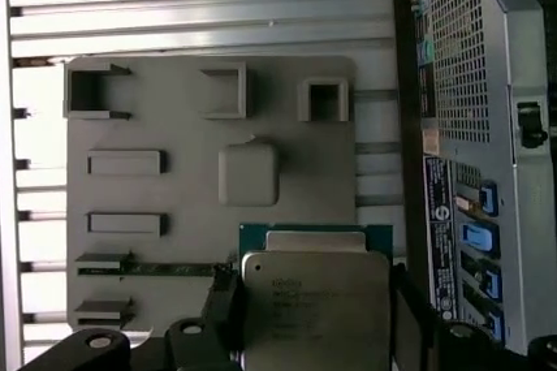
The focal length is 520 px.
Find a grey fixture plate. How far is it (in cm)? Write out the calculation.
Pixel: (165, 126)
Edge pixels: (67, 194), (354, 191)
Apparent span = sqrt((354 - 67)^2 + (194 - 191)^2) = 287 px
Real span ≈ 21.5 cm
Depth = focal length * real span / apparent span = 520 * 21.5 / 287 = 39.0 cm
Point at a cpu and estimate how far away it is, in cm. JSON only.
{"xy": [316, 316], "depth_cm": 14.8}
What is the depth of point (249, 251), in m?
0.152
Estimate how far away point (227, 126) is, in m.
0.386
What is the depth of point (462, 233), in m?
0.266
